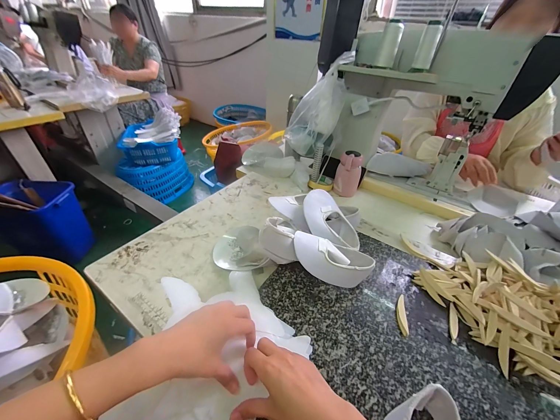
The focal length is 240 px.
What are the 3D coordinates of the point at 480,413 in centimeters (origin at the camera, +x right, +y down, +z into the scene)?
(27.3, 27.8, 32.5)

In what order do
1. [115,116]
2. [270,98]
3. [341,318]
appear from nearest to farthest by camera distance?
[341,318] → [115,116] → [270,98]

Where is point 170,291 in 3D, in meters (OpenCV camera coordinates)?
(-0.180, 0.133, 0.393)

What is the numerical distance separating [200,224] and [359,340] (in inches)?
17.65

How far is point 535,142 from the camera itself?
3.062 ft

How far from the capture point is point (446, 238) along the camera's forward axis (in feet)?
2.029

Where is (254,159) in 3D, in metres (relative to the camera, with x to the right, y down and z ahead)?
(-0.106, -0.209, 0.982)

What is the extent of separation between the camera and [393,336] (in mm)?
401

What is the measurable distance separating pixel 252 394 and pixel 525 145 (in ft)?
4.263

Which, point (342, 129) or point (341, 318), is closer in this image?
point (341, 318)

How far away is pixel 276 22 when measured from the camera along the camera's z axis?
202.7cm

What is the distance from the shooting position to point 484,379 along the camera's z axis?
0.358 metres

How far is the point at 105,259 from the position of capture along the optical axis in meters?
0.525

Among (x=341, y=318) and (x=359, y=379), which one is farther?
(x=341, y=318)

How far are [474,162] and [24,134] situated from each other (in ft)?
8.494

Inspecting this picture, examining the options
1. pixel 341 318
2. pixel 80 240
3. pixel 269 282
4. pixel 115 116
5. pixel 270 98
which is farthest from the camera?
pixel 270 98

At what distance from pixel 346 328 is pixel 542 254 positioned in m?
0.432

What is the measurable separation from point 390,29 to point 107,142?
2.554 m

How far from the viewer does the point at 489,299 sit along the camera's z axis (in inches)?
16.99

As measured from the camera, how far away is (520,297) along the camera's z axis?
1.345ft

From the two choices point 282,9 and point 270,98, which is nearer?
point 282,9

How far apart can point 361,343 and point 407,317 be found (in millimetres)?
108

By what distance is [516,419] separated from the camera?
32.4 centimetres
